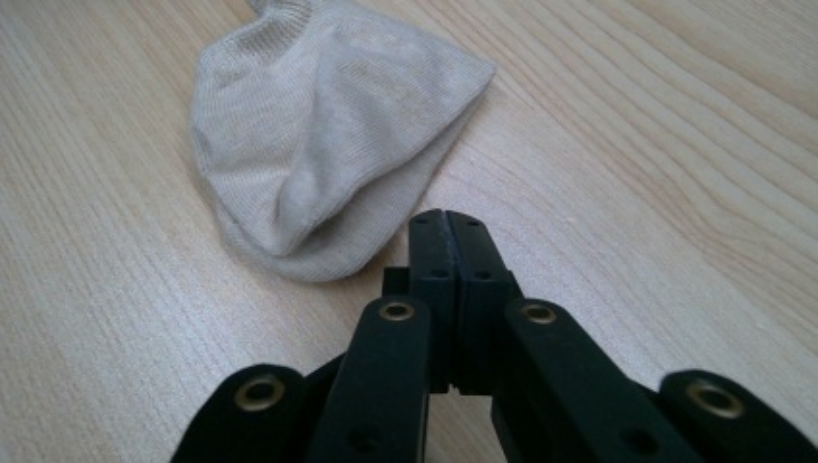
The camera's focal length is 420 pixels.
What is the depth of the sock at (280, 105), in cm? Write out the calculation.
Real size ≈ 8.4 cm
Edge pixels: (201, 57), (424, 192)
Apparent size = √((424 - 201)² + (192 - 57)²) = 261 px
Depth = focal length · real size / apparent size = 420 · 8.4 / 261 = 13.5 cm
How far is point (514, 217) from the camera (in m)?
0.124
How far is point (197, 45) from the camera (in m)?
0.148
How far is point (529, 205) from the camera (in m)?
0.126
